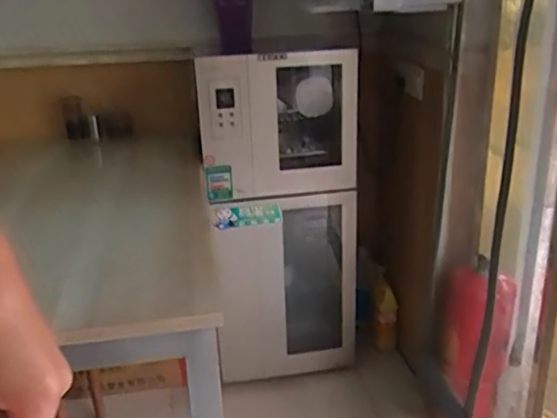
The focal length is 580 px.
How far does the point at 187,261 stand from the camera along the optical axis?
99.3 cm

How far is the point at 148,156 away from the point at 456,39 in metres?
0.916

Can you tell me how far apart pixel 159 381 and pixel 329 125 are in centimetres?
90.2

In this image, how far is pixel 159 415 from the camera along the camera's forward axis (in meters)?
1.710

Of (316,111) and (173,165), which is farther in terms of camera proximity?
(173,165)

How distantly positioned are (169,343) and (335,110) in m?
0.862

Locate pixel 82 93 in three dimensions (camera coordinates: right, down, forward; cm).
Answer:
(-57.9, -34.3, 172.7)

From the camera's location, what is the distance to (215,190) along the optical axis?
153.0 centimetres

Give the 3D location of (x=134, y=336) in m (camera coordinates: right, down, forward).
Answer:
(-0.199, 0.177, 0.805)

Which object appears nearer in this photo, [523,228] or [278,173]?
[523,228]

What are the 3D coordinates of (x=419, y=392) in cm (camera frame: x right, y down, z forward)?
(39.9, 52.0, 165.2)

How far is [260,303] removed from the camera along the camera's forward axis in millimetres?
1663

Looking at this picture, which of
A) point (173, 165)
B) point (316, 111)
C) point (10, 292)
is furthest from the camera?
point (173, 165)

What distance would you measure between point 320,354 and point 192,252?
0.847 meters

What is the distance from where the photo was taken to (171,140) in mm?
1703

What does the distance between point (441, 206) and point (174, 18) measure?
0.910 m

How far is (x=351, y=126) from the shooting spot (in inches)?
59.09

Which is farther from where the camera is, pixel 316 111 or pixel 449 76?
pixel 316 111

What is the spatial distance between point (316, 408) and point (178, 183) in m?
0.745

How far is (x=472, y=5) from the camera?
1176mm

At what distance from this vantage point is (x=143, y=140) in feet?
5.645

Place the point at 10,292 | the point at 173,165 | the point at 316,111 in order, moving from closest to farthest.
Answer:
1. the point at 10,292
2. the point at 316,111
3. the point at 173,165

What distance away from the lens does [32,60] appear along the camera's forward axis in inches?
69.33
